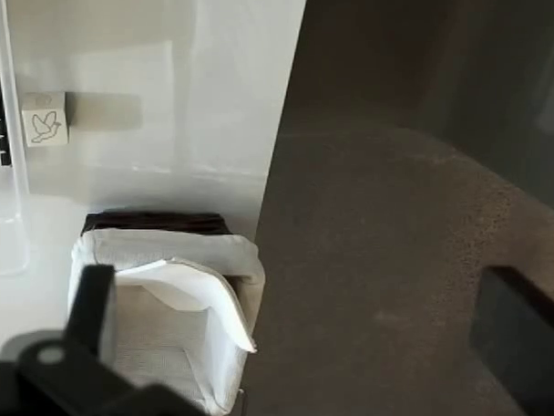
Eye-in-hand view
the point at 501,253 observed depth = 1.646 m
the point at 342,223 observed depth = 1.509 m
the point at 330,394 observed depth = 1.838 m
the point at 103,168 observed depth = 0.535 m
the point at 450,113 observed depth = 1.235 m
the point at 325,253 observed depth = 1.551 m
